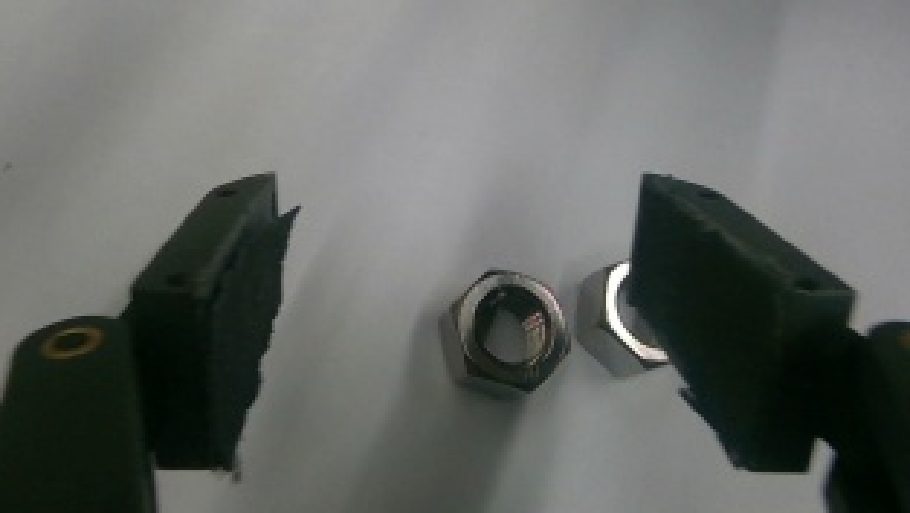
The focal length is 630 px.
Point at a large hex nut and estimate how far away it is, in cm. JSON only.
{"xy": [508, 291], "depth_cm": 11.7}
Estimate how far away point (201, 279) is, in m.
0.065
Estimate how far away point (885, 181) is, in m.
0.161
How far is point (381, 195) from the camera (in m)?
0.135
